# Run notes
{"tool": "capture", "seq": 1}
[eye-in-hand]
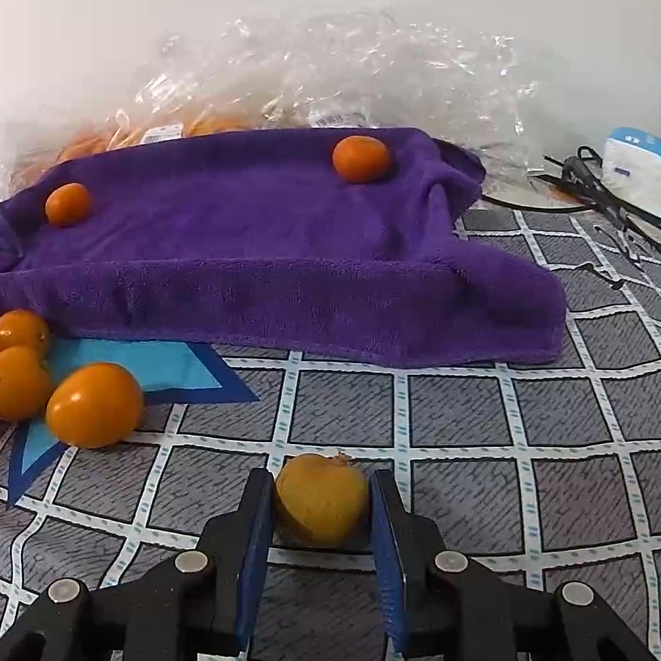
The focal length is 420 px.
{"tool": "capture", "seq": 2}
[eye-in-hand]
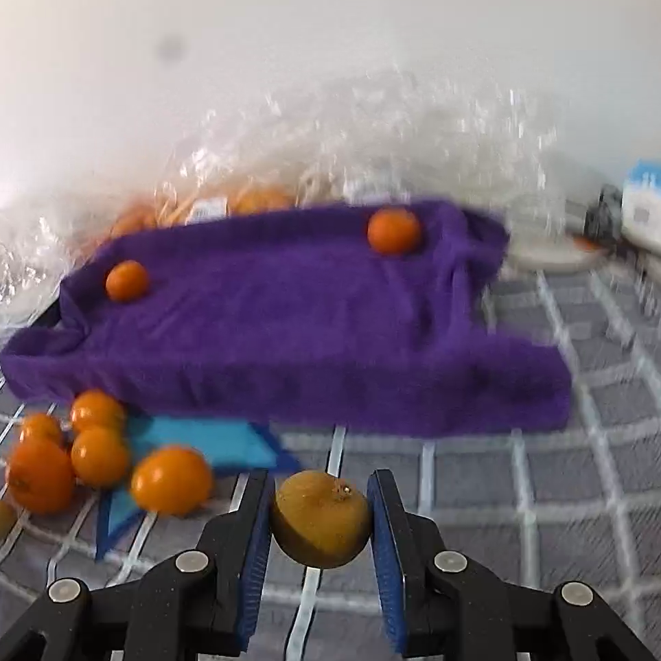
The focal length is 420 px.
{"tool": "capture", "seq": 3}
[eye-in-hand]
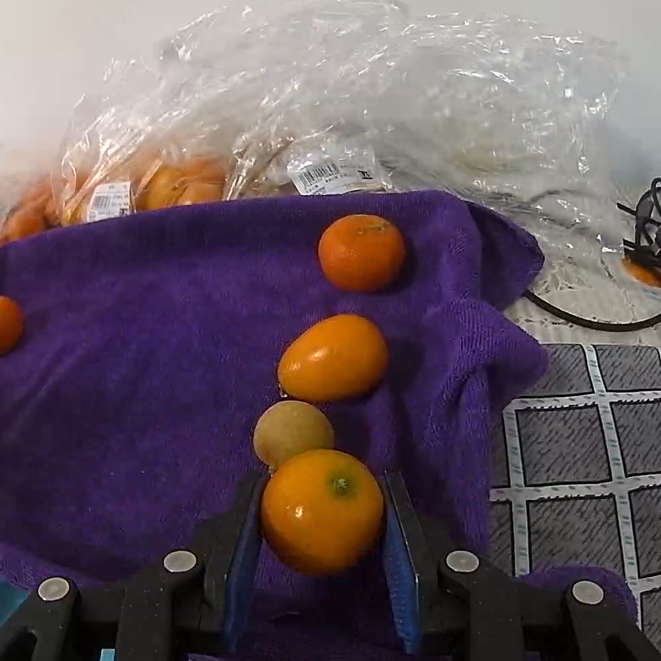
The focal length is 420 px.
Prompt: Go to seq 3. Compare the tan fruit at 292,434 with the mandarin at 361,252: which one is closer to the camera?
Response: The tan fruit, it seems.

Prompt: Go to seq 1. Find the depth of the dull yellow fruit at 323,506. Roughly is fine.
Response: 10 cm, roughly.

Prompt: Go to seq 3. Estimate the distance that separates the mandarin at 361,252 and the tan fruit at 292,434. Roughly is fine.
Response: About 10 cm.

